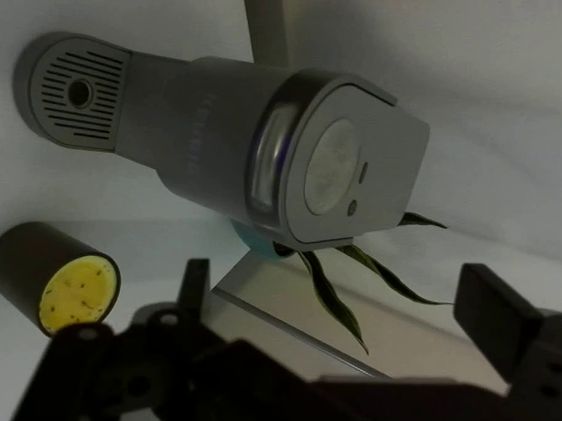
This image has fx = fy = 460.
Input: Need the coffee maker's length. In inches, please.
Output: 14.9in, roughly.
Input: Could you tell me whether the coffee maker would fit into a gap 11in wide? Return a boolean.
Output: True
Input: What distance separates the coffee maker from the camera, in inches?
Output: The depth is 12.2in.
